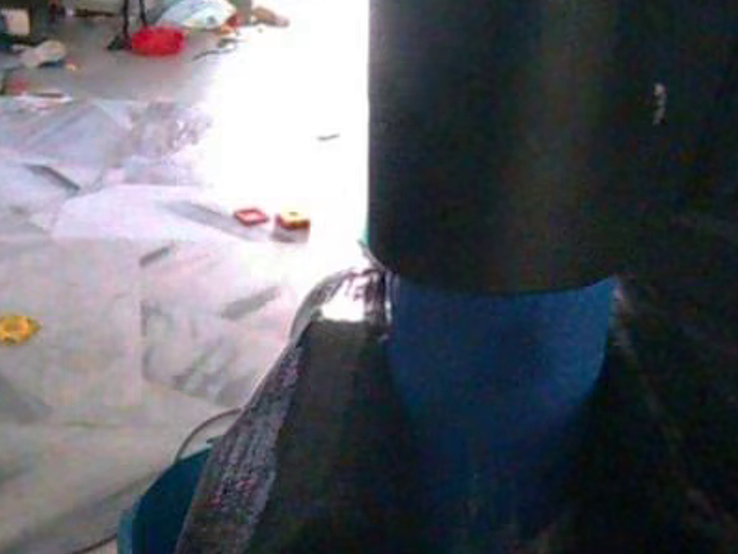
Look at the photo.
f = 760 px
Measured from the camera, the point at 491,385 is 0.06 m away.
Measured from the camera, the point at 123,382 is 1.33 m away.
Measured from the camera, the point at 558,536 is 0.08 m away.
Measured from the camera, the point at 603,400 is 0.07 m away.
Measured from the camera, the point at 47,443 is 1.20 m away.
